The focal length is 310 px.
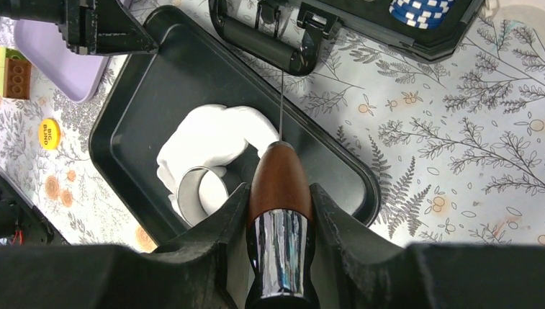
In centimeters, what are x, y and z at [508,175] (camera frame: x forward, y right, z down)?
(24.3, 19.0, 1.7)

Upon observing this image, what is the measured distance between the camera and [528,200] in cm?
23.8

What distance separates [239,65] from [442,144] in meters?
0.209

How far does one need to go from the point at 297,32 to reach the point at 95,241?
0.422 m

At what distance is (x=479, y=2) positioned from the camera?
206 mm

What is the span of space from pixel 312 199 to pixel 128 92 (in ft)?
1.226

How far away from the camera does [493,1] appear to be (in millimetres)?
220

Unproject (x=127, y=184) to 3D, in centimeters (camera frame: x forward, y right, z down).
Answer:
(42.9, -19.7, 4.1)

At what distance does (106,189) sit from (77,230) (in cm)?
9.9

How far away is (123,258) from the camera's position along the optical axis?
0.113 ft

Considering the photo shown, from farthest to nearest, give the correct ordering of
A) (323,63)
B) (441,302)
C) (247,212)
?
(323,63)
(247,212)
(441,302)

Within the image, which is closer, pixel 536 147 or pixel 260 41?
pixel 536 147

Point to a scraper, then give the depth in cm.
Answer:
[279, 168], 13.3 cm

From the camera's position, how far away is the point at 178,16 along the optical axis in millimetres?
368

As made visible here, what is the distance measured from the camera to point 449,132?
0.260 metres

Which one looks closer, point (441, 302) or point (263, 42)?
point (441, 302)

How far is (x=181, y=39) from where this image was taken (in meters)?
0.382

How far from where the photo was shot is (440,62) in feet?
0.852
